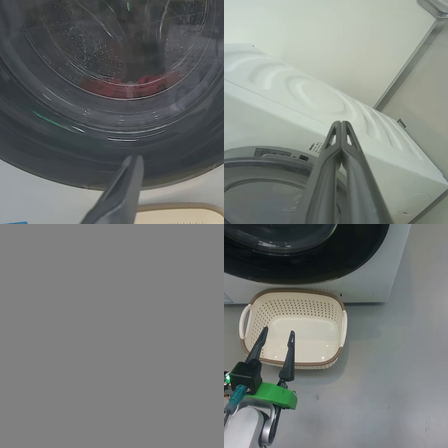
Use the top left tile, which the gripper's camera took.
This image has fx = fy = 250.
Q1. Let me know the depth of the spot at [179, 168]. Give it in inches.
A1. approx. 13.9in

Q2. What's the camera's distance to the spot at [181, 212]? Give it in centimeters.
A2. approx. 42.1cm

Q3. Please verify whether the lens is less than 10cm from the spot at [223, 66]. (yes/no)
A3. no

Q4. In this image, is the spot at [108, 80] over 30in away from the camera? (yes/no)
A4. no

